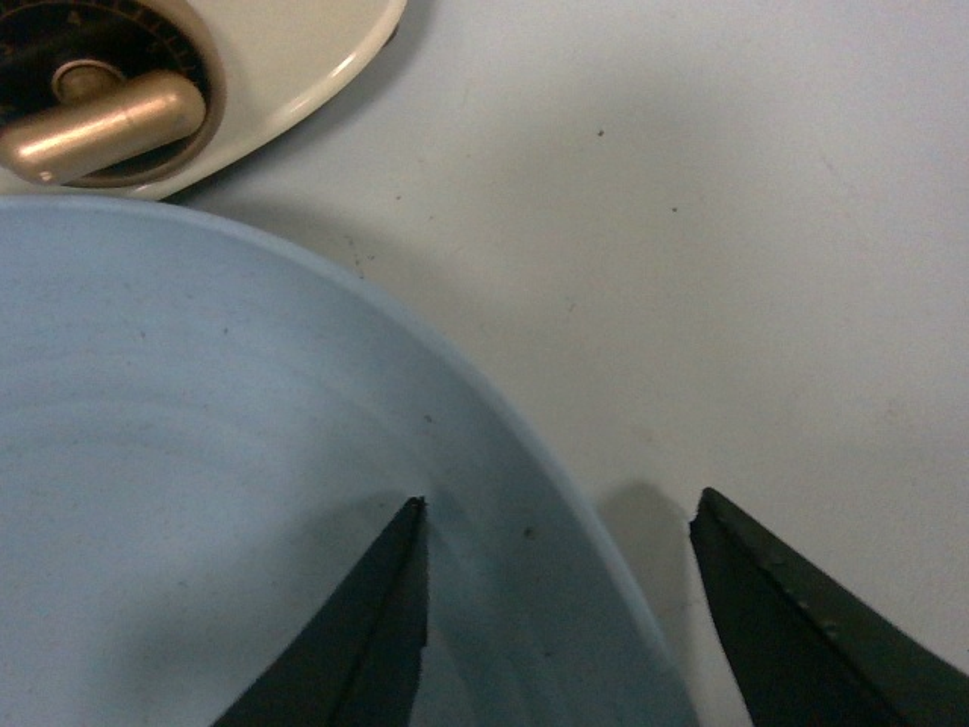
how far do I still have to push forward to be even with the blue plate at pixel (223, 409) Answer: 0.8 in or so.
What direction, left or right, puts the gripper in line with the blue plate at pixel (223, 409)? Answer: Left, judging by the image.
